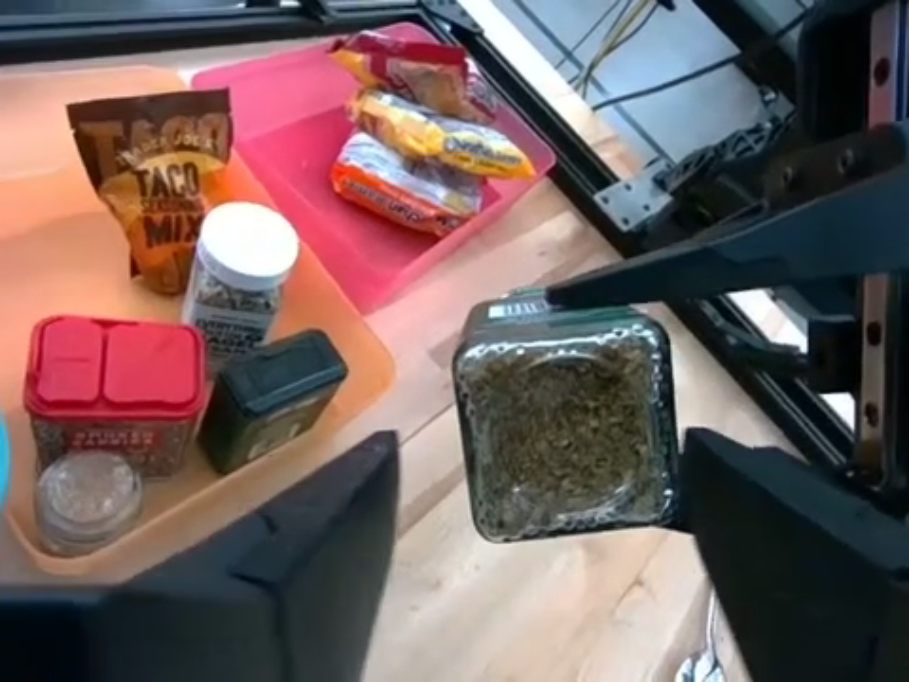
If the camera panned right, would the taco mix packet @ (156,173)'s distance from the centre of the view grow? Return JSON.
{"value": "yes"}
To centre the dark tin @ (275,396) in the photo, should the dark tin @ (275,396) be slid left or right, as seen from the camera? Return JSON.
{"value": "right"}
